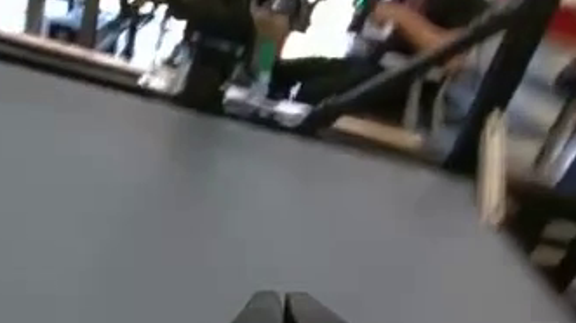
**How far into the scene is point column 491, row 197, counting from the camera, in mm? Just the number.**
731

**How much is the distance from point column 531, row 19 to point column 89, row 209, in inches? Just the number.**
23.4

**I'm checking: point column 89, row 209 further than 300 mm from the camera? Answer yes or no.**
Yes

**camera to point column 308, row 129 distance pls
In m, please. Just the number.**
0.778

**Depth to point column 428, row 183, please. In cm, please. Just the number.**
79.4

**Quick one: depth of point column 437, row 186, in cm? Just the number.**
79.2

